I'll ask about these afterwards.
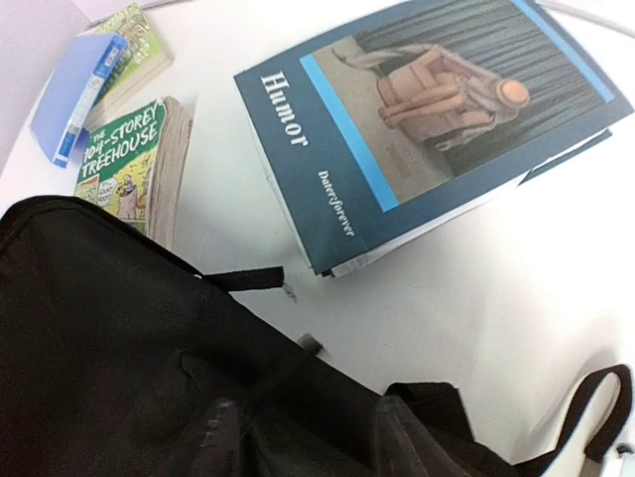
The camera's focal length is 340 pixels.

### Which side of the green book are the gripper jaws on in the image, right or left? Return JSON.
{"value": "right"}

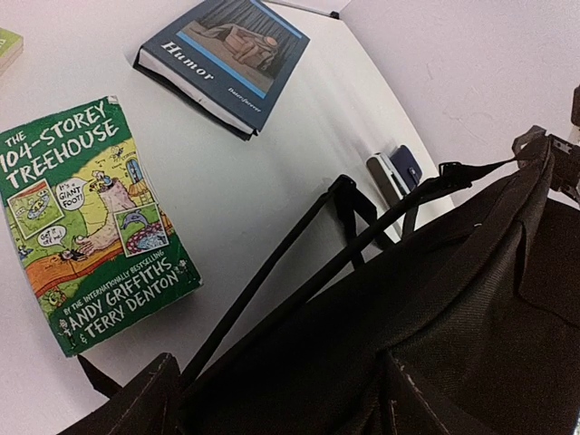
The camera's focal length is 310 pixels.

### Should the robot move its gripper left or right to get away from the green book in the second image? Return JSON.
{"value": "right"}

